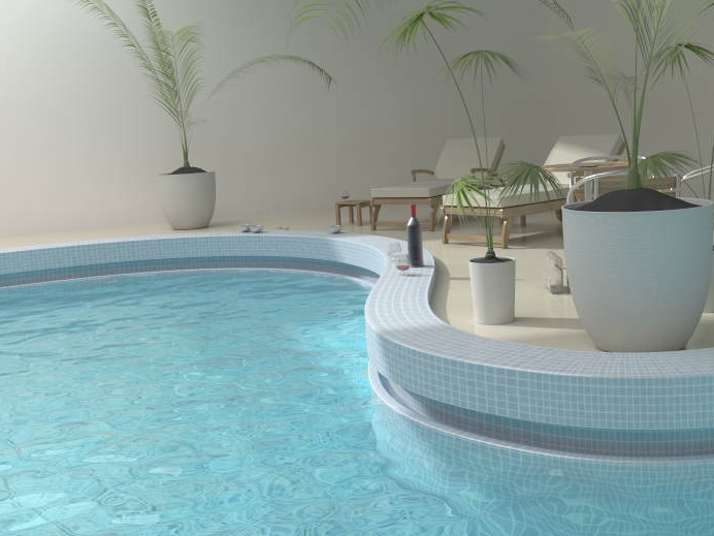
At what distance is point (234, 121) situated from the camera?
11.7 meters

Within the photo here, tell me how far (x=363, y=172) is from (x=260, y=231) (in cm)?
343

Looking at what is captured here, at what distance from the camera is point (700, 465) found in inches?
133

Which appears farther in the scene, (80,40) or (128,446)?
(80,40)

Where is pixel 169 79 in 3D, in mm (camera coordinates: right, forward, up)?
(-2168, 10657, 2192)

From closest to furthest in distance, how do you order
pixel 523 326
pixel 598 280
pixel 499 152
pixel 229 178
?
pixel 598 280, pixel 523 326, pixel 499 152, pixel 229 178

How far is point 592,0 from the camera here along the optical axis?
1175cm

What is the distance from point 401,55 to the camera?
40.2 ft

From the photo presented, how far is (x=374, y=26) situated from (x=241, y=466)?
367 inches

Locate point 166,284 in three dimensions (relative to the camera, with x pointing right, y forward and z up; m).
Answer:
(-1.72, 8.39, -0.15)

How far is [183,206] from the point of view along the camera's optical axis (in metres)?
10.4

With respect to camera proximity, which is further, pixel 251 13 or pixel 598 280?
pixel 251 13

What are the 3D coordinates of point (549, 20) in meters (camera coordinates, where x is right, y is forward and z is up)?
(2.75, 12.85, 3.54)

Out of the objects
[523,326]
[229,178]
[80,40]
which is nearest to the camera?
[523,326]

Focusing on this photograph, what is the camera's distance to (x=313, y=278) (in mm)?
8217

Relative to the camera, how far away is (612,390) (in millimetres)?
3404

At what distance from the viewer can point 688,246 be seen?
12.3 ft

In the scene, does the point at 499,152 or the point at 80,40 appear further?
the point at 80,40

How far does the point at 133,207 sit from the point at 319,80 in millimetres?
2879

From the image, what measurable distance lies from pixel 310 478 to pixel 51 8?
29.5 ft

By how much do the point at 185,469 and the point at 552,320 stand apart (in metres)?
2.06

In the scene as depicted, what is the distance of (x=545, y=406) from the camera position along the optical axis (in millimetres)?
3538

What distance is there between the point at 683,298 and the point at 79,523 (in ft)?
8.25
